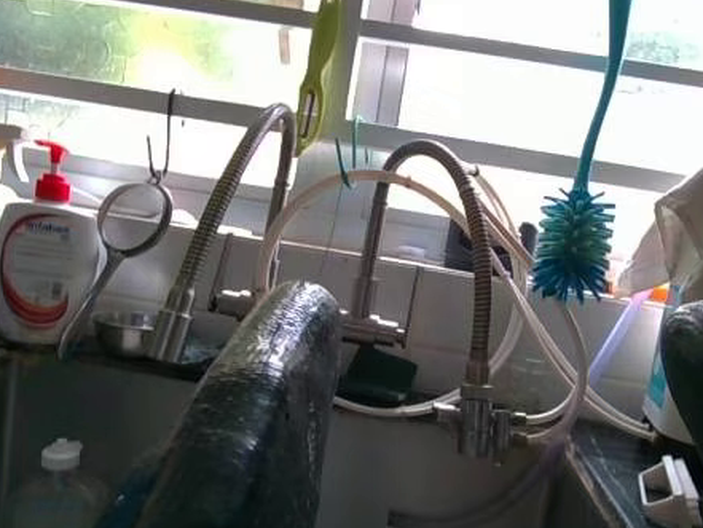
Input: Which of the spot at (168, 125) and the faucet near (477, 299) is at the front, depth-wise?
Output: The faucet near (477, 299) is closer to the camera.
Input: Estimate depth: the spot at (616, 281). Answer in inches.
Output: Close to 23.7 inches.
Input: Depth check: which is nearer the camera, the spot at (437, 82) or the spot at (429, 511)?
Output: That would be the spot at (429, 511).
